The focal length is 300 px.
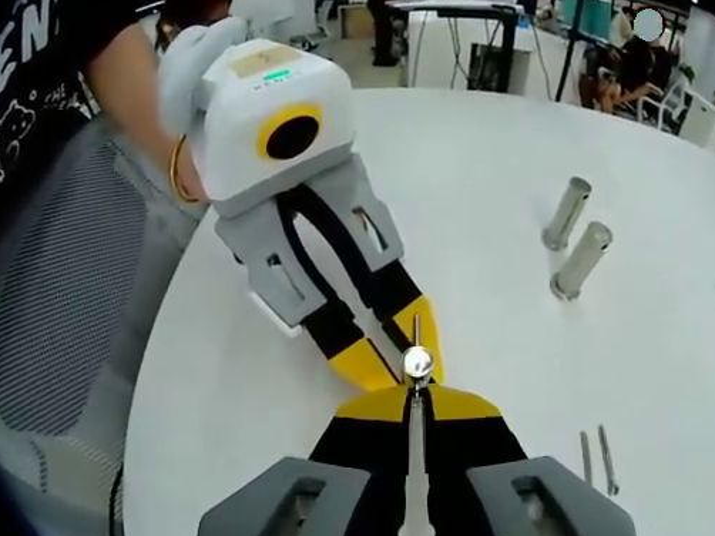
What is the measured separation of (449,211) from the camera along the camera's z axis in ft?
0.84

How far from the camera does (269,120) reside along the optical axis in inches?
3.56

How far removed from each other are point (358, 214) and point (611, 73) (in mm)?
2201

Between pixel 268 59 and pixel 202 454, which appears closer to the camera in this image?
pixel 268 59

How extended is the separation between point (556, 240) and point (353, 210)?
0.580ft

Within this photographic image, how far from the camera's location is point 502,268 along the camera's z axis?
0.21m

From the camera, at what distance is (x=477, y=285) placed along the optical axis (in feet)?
0.67

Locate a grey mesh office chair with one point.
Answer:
(57, 318)

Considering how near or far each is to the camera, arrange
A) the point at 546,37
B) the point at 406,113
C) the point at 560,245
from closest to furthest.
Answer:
the point at 560,245
the point at 406,113
the point at 546,37

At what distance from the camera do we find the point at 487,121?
0.36 metres

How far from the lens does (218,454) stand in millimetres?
150

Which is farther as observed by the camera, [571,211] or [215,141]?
[571,211]

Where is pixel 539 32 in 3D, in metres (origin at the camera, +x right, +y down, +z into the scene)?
(1.063, -1.472, 1.184)

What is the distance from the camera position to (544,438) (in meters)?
0.13

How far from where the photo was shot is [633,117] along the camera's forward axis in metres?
1.15

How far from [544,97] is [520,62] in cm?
29.6

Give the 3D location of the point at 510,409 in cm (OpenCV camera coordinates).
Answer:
(8.7, 8.6, 14.9)

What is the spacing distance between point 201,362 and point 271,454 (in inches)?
3.25
